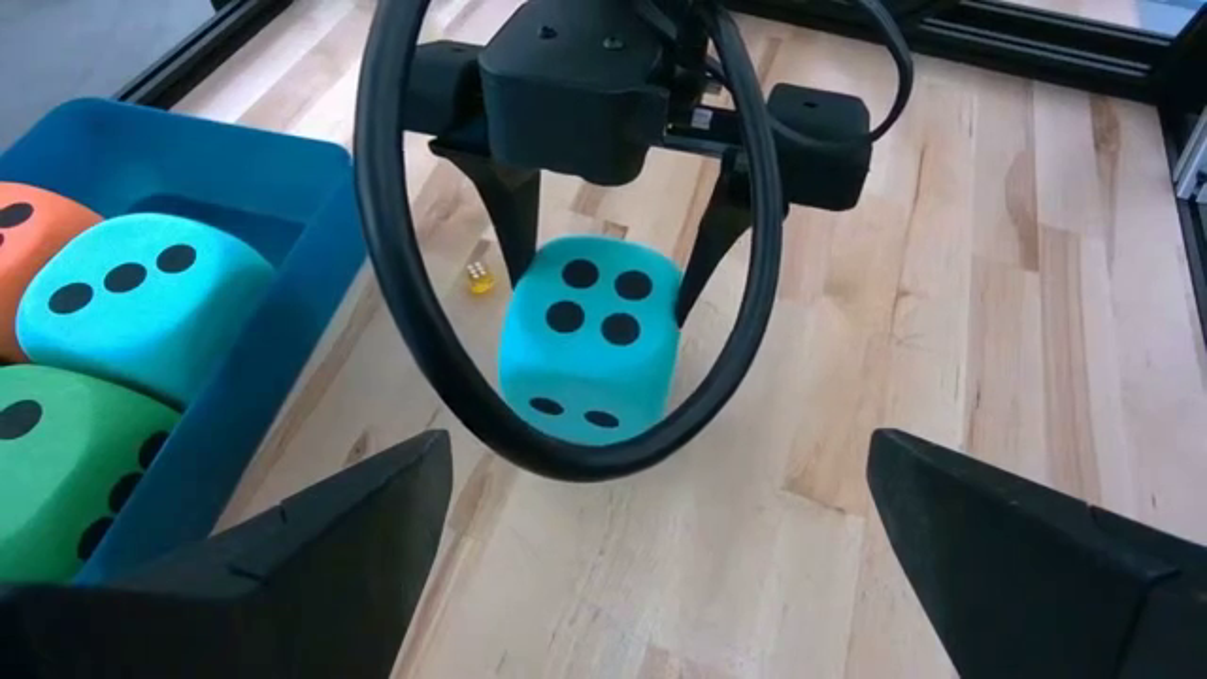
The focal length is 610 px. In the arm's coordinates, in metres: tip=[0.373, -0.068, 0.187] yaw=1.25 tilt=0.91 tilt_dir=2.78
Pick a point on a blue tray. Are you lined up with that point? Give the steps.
Blue tray: pixel (132, 159)
Spot straight below the gripper: (612, 618)
Gap right in the image ≈ -0.306 m
Gap up in the image ≈ 0.261 m
Image right, in the arm's axes = (cos(yaw), sin(yaw)) = (cos(1.25), sin(1.25)) = (0.315, 0.949)
Image up, in the arm's axes = (-sin(yaw), cos(yaw)) = (-0.949, 0.315)
Move = gap right · image right + gap up · image up = -0.306 · (0.315, 0.949) + 0.261 · (-0.949, 0.315) = (-0.344, -0.208) m
Goal = tip + move = (0.373, -0.068) + (-0.344, -0.208) = (0.029, -0.276) m
Length of the move = √((-0.344)² + (-0.208)²) = 0.402 m
Lined up (within 0.02 m)? 0.402 ≥ 0.02, so no
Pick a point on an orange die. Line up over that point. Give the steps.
Orange die: pixel (44, 217)
Spot straight below the gripper: (612, 618)
Gap right in the image ≈ -0.276 m
Gap up in the image ≈ 0.162 m
Image right, in the arm's axes = (cos(yaw), sin(yaw)) = (cos(1.25), sin(1.25)) = (0.315, 0.949)
Image up, in the arm's axes = (-sin(yaw), cos(yaw)) = (-0.949, 0.315)
Move = gap right · image right + gap up · image up = -0.276 · (0.315, 0.949) + 0.162 · (-0.949, 0.315) = (-0.241, -0.211) m
Goal = tip + move = (0.373, -0.068) + (-0.241, -0.211) = (0.132, -0.279) m
Length of the move = √((-0.241)² + (-0.211)²) = 0.320 m
Lined up before the move (within 0.02 m)? 0.320 ≥ 0.02, so no
